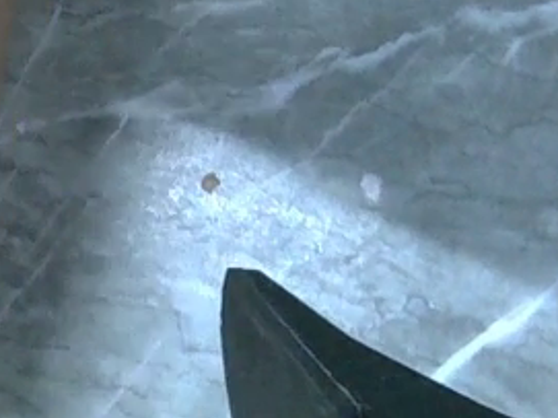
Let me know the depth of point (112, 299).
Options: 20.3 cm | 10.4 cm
20.3 cm
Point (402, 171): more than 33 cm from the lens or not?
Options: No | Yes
No
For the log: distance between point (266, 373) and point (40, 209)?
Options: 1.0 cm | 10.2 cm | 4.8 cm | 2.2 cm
10.2 cm
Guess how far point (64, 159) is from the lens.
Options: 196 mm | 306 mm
196 mm
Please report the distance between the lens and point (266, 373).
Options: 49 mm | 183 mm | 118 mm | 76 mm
118 mm
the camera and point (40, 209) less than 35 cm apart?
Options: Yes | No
Yes
